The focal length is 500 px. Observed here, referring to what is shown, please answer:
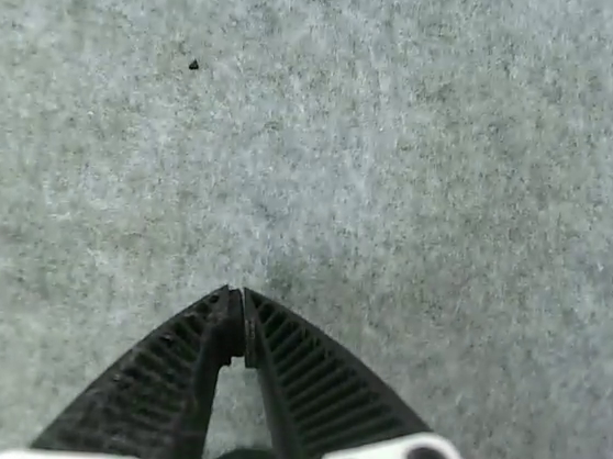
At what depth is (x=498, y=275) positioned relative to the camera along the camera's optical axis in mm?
152

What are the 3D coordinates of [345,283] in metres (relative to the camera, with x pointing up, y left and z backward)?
(-0.016, -0.011, -0.146)

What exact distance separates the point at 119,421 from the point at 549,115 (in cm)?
15.2

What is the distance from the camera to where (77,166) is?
144 mm

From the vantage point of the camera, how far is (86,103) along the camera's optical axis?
14.8 centimetres

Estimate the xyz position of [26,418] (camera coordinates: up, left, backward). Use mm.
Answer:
(-50, 74, -128)

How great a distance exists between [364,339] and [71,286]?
0.274 feet

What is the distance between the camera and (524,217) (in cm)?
15.6

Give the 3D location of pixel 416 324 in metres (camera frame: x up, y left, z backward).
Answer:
(-0.028, -0.032, -0.146)

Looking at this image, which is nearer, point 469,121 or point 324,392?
point 324,392

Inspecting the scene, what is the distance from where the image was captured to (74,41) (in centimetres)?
15.1

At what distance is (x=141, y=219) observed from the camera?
0.142 meters

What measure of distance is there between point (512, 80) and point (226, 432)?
0.139 metres

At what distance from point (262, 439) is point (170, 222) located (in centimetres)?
6.6

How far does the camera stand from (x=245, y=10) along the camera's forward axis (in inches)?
6.30

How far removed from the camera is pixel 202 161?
148mm

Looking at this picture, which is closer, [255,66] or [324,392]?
[324,392]

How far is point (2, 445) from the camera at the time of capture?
0.126 m

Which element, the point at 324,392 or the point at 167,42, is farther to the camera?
the point at 167,42

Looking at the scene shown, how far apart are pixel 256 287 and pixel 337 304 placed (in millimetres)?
24

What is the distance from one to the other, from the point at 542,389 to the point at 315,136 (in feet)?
0.324
